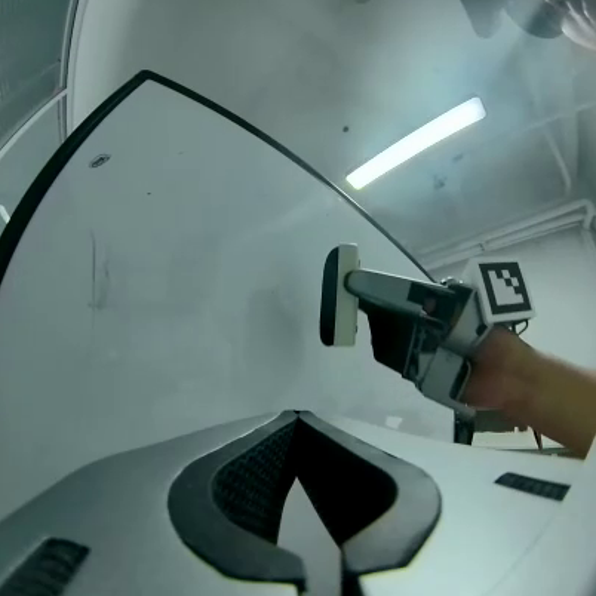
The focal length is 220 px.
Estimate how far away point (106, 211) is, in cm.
17.5
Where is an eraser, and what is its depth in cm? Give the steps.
Position in the image: (338, 297)
Edges: (336, 346), (343, 244)
Apparent span = sqrt((343 - 336)^2 + (346 - 244)^2) = 102 px
Real span: about 10.5 cm
Distance from the camera = focal length * real span / apparent span = 220 * 10.5 / 102 = 22.6 cm
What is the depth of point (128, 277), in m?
0.18
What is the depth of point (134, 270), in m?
0.18
